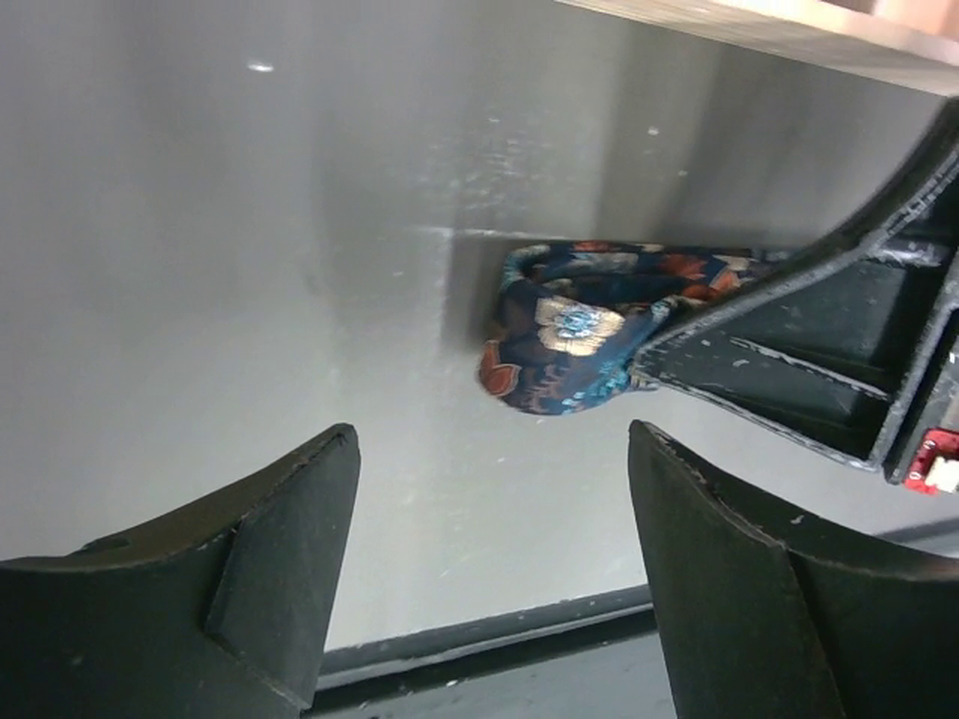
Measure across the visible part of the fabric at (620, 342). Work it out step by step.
True size ≈ 5.6 cm
Opposite edges: (617, 395), (627, 245)
Size in pixels = √((627 − 617)² + (395 − 245)²) = 150 px
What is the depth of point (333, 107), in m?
0.17
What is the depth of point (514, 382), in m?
0.19
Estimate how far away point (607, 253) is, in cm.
21.3
